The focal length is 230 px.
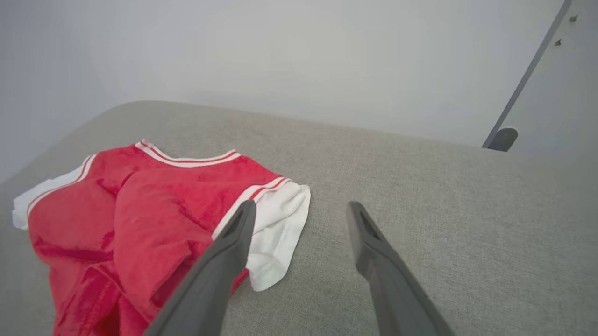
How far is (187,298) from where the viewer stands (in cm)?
6.2

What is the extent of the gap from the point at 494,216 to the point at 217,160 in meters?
0.328

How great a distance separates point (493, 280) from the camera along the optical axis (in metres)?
0.191

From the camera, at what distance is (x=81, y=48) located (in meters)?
0.753

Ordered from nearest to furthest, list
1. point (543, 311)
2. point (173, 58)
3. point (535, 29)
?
point (543, 311), point (535, 29), point (173, 58)

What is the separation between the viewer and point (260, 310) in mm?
194

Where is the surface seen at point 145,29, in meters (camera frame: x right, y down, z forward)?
(-0.411, -0.375, 0.606)

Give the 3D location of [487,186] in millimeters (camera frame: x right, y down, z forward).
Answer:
(223, 22, 264)

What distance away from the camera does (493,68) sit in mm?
392

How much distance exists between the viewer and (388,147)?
0.330m

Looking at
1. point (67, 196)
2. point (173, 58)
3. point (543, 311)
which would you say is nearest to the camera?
point (543, 311)

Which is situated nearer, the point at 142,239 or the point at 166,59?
the point at 142,239

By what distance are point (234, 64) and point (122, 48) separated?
403 mm

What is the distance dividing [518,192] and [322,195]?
227 mm

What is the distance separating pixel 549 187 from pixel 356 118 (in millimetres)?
370

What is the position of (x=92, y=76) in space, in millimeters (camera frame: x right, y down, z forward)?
(-777, -347, 843)

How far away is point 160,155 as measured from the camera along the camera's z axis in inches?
13.03

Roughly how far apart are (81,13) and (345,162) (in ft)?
2.953

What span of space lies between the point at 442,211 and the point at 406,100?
322mm

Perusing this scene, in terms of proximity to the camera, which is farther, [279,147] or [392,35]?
[392,35]

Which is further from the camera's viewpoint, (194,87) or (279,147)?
(194,87)

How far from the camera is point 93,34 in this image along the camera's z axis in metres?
0.689

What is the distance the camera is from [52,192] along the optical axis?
0.847ft
